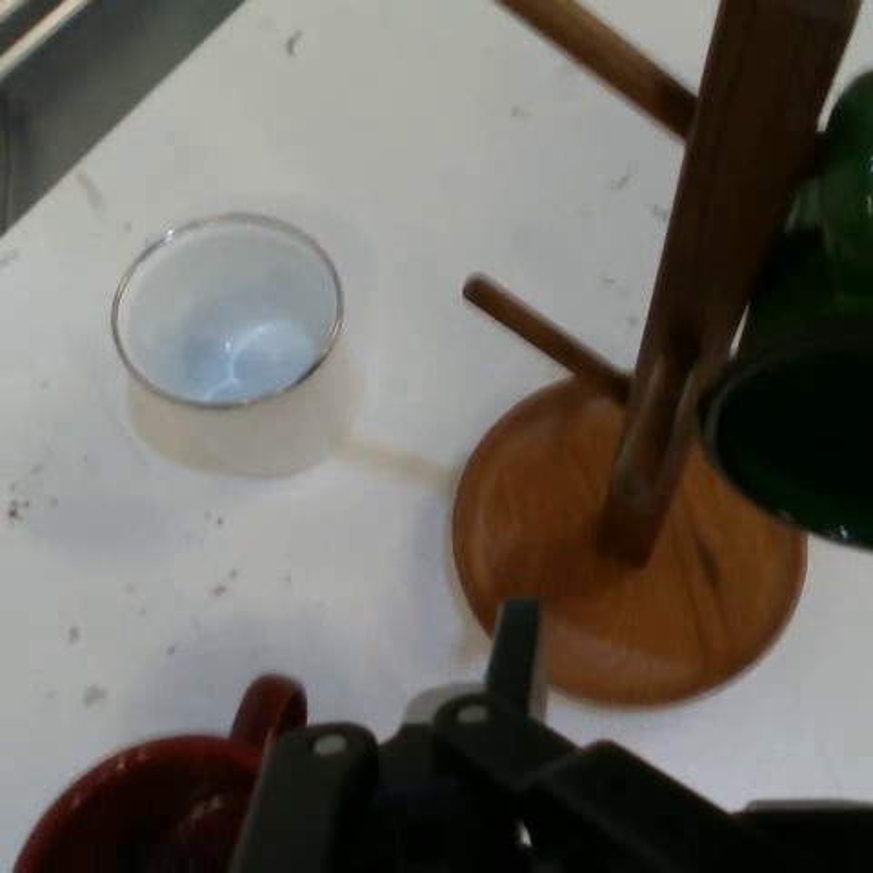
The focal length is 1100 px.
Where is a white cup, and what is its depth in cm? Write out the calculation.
Location: (228, 310)
Edges: (216, 218), (245, 472)
Size in the image = sqrt((245 - 216)^2 + (472 - 218)^2) = 256 px
Physical size ≈ 10.7 cm
Depth = focal length * physical size / size in the image = 1100 * 10.7 / 256 = 46.0 cm
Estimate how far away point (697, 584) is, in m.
0.46
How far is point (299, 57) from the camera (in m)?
0.59
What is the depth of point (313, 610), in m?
0.46
